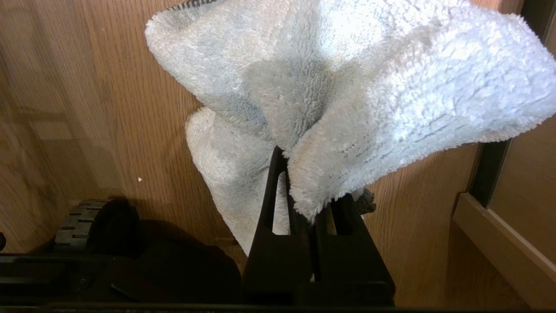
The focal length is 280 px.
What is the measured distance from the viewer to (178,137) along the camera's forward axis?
0.454 meters

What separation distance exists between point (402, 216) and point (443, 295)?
0.178 metres

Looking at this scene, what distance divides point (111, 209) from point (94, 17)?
11.60 inches

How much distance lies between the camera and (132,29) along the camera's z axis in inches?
15.42

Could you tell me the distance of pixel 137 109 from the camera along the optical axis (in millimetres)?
440

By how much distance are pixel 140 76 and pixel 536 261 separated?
0.538 metres

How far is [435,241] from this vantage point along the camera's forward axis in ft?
1.378

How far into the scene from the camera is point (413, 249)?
0.431m

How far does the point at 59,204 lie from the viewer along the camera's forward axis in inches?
20.82

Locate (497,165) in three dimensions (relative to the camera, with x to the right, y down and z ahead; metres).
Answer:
(0.262, 0.010, 0.334)

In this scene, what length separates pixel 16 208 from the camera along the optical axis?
53.8 centimetres

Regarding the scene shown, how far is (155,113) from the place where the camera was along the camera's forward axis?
441 mm

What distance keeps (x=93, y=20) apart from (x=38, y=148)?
0.835 ft

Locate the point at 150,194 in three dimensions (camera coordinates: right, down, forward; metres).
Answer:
(-0.238, 0.067, 0.505)

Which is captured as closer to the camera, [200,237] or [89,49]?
[89,49]

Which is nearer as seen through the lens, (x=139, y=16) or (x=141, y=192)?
(x=139, y=16)

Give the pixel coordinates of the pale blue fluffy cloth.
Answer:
[391,87]
